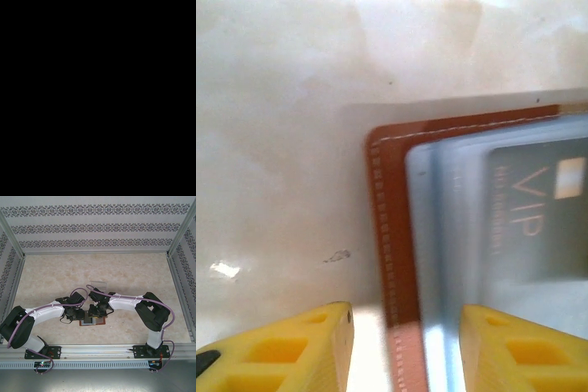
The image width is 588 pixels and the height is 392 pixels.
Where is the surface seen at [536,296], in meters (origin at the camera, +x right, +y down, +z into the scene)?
(0.045, 0.031, 0.100)

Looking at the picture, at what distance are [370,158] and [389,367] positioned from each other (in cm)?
7.3

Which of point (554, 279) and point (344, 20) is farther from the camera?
point (554, 279)

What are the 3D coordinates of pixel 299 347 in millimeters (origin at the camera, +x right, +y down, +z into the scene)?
(-20, 33, 71)

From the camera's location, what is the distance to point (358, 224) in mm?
93

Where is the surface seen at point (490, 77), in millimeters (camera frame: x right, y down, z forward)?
(27, -32, 88)

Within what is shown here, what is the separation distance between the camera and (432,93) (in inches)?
3.41

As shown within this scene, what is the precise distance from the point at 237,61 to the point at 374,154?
3.7 centimetres

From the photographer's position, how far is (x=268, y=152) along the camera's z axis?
0.272 ft

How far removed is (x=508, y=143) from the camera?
83mm

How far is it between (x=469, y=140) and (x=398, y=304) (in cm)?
5.0

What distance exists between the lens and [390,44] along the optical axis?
81 mm

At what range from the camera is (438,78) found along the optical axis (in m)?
0.086

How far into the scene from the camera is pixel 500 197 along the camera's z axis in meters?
0.086

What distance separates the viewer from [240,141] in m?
0.081

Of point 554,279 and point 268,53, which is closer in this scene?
point 268,53

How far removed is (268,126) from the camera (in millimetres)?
81

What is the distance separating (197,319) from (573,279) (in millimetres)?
112

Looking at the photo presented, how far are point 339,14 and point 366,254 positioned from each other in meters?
0.063

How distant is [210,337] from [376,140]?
0.073 meters
